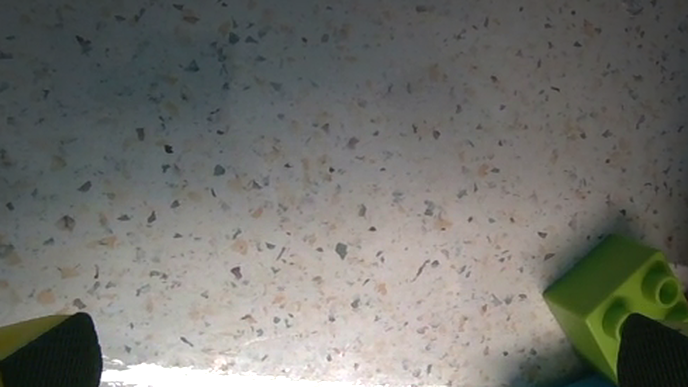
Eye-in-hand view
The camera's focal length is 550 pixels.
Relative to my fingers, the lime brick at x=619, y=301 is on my right.
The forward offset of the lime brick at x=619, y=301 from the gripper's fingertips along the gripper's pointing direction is 51mm.
